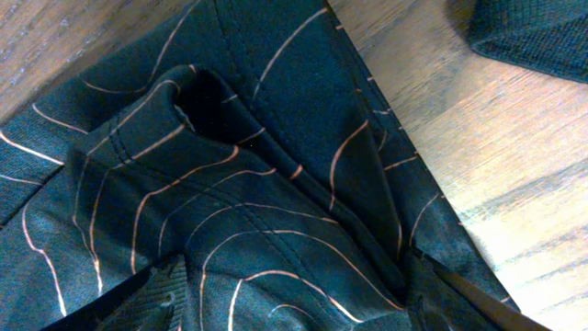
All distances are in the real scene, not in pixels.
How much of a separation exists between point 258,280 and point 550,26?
9.6cm

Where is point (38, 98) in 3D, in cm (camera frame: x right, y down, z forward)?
(-6.9, -1.8, 8.1)

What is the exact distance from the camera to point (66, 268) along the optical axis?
93 millimetres

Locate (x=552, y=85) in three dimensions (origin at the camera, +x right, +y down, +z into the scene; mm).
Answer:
(72, -22, 81)

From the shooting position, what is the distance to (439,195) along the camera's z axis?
0.291ft

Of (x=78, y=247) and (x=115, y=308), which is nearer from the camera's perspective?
(x=115, y=308)

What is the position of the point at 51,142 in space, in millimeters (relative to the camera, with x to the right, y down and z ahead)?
(-66, -6, 82)

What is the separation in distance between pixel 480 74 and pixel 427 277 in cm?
5.6

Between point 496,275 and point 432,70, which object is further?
point 496,275

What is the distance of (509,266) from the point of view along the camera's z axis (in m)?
0.10

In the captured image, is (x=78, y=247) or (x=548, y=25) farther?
(x=78, y=247)

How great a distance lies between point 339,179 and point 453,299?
0.04 metres

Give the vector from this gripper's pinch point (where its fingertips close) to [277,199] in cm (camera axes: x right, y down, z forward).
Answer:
(-0.4, -2.5, -1.2)

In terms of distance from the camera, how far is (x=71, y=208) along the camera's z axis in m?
0.09

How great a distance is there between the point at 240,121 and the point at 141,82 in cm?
2.8

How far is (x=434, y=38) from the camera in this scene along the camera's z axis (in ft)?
0.25

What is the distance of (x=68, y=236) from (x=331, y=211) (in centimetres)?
8.0

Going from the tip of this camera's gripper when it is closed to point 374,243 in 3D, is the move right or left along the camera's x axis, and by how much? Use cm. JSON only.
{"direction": "right", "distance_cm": 2.4}

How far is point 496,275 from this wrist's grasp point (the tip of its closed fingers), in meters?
0.07

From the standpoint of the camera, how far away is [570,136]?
0.282 feet

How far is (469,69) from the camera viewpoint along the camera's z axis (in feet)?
0.26

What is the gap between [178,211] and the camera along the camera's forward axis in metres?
0.09

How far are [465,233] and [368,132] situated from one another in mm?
50

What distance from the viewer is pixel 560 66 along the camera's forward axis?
77 millimetres
